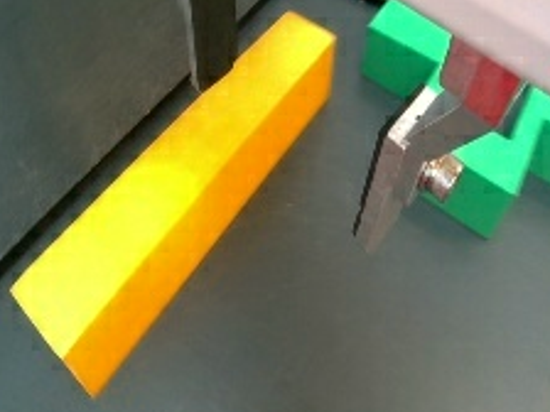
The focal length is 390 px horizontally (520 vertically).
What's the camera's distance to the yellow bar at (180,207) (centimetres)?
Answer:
~17.8 cm
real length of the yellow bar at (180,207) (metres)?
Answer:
~0.198 m
